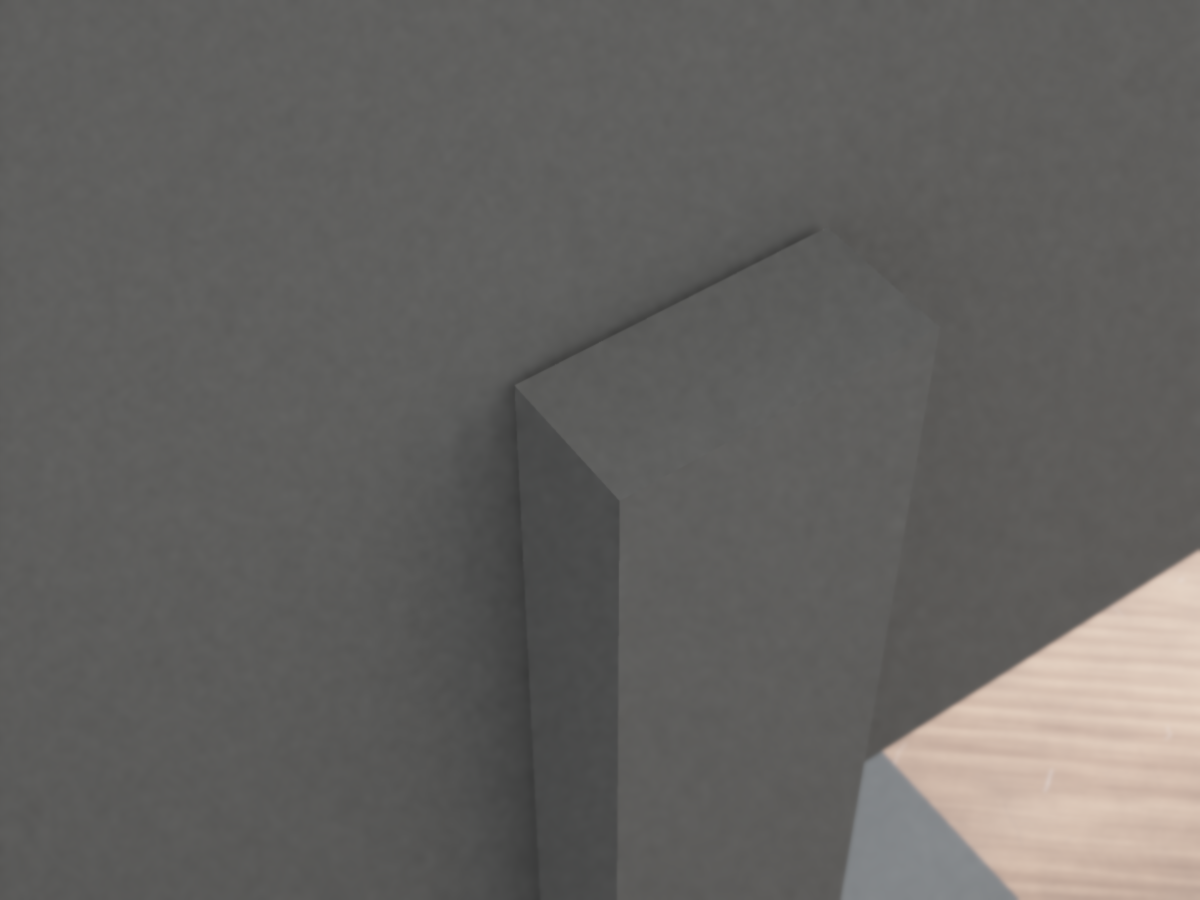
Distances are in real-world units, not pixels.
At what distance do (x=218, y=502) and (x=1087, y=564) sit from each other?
24.2 cm

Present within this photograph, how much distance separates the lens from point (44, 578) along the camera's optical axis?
25.6 centimetres

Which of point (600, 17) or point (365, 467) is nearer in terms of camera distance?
point (600, 17)

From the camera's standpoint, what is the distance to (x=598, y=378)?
0.939 feet

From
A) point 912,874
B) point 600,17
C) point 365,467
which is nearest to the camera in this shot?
point 600,17

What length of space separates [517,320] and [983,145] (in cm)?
8.6

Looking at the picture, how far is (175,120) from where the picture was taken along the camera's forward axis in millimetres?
222

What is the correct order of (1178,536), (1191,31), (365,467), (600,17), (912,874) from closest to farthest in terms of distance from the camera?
(600,17), (365,467), (1191,31), (1178,536), (912,874)

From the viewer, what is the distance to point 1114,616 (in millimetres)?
605

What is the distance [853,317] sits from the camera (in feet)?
0.963

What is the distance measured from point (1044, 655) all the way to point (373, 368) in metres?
0.370

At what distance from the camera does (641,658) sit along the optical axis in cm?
30.3

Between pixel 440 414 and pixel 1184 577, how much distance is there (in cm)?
38.7

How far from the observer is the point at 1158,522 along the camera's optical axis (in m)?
0.461

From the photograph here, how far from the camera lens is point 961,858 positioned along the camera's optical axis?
0.542 m

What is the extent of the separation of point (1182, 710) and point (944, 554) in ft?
0.686

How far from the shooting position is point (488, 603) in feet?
1.049

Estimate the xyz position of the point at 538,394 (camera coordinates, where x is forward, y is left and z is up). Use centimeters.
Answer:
(28.4, 0.8, 0.8)

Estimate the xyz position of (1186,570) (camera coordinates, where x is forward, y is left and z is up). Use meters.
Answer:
(0.616, -0.173, -0.036)

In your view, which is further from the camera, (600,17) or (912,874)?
(912,874)

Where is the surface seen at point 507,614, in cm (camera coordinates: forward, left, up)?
(32.5, 1.4, -2.6)

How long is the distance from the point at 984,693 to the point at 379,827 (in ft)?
0.931

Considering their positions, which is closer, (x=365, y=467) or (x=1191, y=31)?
(x=365, y=467)
